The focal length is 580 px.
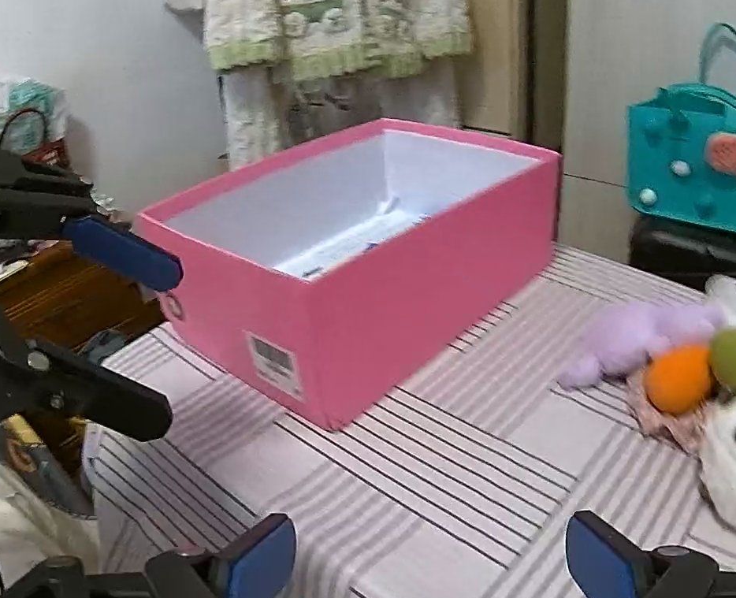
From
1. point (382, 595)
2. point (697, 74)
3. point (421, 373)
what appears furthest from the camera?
point (697, 74)

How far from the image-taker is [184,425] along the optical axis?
15.16 inches

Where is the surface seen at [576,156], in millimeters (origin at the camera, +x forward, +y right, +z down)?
(1152, 424, -309)

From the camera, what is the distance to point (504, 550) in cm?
27.7

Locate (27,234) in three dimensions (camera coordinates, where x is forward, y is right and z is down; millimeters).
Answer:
(217, -143, -32)

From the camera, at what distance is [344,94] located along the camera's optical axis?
60.14 inches

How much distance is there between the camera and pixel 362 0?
107.5 centimetres

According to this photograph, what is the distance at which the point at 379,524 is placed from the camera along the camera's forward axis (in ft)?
0.984

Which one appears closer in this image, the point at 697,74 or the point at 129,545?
the point at 129,545

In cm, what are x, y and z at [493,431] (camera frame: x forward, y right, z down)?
(35.4, 7.8, 8.2)

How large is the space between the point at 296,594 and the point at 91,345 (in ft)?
3.419

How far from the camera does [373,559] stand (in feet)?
0.917

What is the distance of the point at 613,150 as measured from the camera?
109.6 centimetres

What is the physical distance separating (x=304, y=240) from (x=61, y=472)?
2.399ft

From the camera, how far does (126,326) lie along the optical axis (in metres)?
1.279

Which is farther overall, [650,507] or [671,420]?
[671,420]

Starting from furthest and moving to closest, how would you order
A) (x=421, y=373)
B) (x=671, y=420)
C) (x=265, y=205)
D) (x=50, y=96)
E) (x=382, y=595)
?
1. (x=50, y=96)
2. (x=265, y=205)
3. (x=421, y=373)
4. (x=671, y=420)
5. (x=382, y=595)

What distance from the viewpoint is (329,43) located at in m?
1.057

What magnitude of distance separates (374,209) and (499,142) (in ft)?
0.565

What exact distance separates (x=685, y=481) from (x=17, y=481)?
0.876 meters

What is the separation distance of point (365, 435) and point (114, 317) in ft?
3.481

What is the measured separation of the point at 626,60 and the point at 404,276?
908mm

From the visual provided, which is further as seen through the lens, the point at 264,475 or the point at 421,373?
the point at 421,373
